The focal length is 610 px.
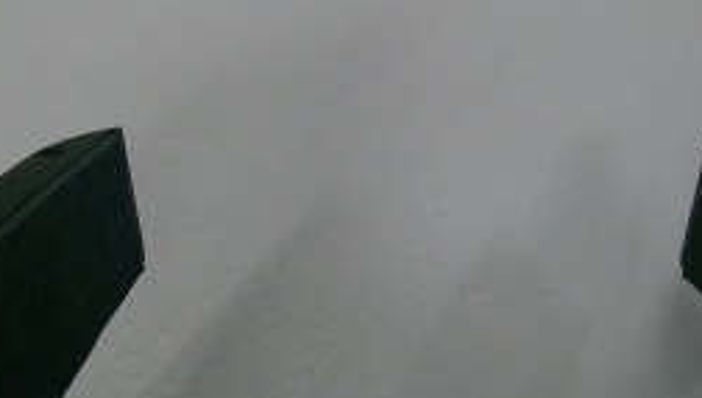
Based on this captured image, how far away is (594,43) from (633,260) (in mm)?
54

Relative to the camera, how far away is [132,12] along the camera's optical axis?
16.4 centimetres

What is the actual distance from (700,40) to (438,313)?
3.57 inches

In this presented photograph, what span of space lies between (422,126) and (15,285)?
92 millimetres

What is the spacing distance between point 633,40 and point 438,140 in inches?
2.12

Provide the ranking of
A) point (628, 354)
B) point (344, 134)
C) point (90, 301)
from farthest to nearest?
point (344, 134)
point (628, 354)
point (90, 301)

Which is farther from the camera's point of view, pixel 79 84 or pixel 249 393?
pixel 79 84

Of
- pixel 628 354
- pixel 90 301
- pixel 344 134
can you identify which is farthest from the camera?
pixel 344 134

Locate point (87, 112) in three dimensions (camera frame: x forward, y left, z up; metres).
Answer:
(0.152, 0.066, 0.022)

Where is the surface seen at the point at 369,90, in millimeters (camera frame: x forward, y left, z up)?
(144, -4, 26)

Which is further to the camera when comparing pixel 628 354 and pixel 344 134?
pixel 344 134

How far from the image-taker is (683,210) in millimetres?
123

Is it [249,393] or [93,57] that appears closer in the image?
[249,393]

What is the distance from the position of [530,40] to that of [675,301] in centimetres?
6.8

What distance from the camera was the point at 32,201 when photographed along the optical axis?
72 mm

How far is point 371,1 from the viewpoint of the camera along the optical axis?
15.5cm

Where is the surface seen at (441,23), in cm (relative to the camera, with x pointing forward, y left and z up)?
(14.9, -2.3, 4.4)

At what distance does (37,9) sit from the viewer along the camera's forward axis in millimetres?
169

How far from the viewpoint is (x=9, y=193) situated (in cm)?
7.4

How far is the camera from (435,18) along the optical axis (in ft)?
0.49

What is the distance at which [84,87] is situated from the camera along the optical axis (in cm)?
15.5

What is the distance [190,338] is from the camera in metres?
0.13

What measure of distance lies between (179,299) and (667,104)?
0.12m
